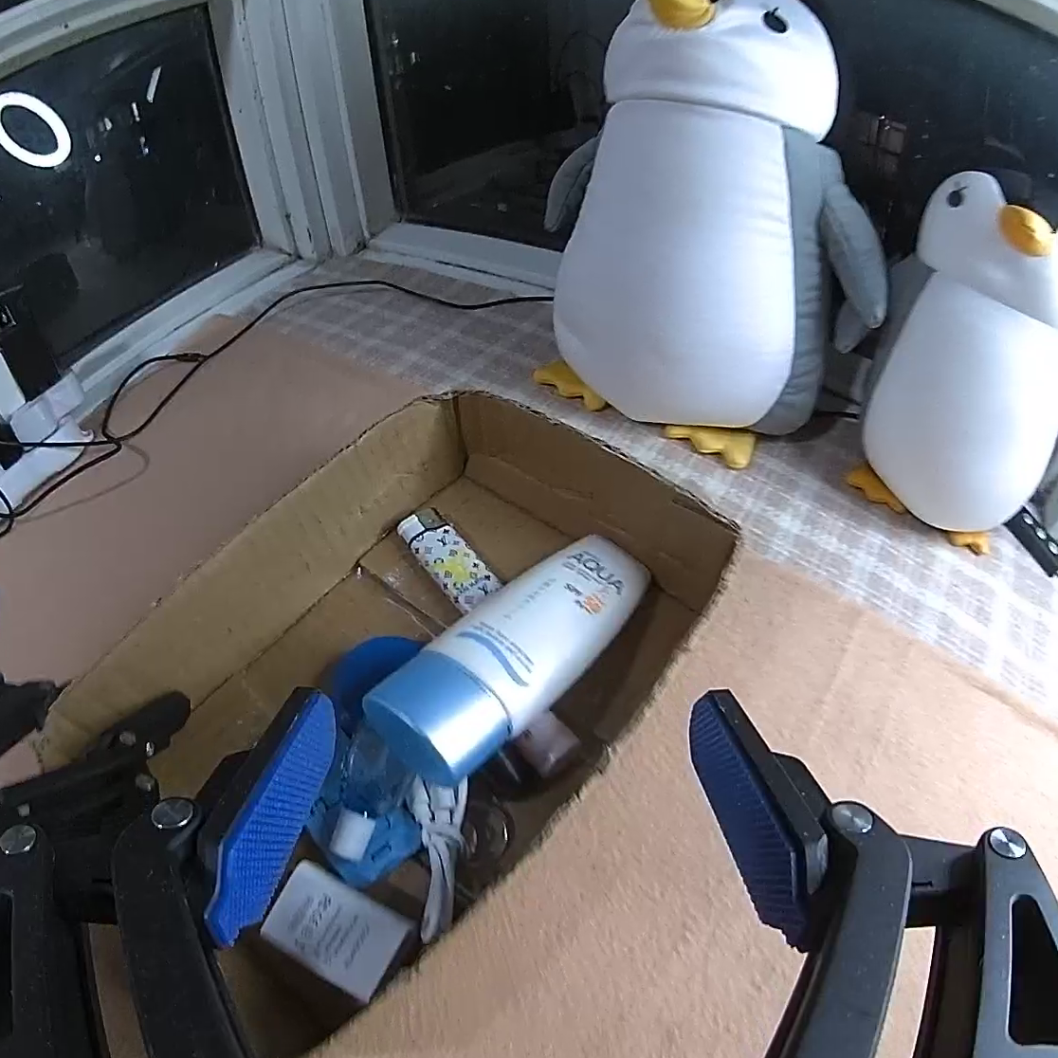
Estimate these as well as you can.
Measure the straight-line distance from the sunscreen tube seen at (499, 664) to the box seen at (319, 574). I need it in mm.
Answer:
122 mm
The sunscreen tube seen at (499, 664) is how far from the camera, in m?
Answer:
0.196 m
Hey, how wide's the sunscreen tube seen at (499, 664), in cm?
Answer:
4.6 cm
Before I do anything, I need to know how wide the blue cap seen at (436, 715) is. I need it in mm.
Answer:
42 mm
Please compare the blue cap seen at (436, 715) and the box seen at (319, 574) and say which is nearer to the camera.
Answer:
the blue cap
